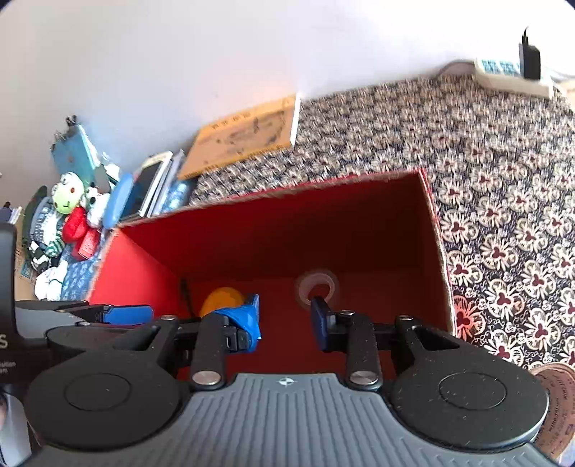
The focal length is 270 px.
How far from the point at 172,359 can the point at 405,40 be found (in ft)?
1.89

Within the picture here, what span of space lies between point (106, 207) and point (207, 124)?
31.9 cm

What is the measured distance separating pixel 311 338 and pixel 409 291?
0.10 m

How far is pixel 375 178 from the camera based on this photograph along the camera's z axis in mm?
154

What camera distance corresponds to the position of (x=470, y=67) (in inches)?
14.64

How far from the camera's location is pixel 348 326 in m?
0.09

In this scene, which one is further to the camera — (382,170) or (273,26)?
(273,26)

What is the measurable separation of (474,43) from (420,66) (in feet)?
0.47

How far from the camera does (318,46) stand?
42.5 cm

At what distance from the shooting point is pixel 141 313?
21.9 cm

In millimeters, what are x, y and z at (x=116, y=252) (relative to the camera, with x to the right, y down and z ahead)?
(-183, 18, 244)

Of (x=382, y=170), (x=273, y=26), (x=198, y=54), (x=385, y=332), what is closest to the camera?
(x=385, y=332)

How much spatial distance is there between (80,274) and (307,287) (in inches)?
24.34

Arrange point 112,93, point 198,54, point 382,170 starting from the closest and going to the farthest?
point 382,170 < point 198,54 < point 112,93

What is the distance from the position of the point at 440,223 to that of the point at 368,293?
11.1cm

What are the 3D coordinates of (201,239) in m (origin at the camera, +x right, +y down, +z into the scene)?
(-0.081, 0.004, 0.243)

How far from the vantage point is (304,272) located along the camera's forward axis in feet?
0.88

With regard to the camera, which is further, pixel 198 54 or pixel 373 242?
pixel 198 54

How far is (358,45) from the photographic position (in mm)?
409

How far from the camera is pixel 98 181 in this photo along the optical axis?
57.9cm

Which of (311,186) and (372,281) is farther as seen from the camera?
(372,281)

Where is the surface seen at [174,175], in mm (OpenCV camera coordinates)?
(-262, -139, 570)

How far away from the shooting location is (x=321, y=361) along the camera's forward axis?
220 mm
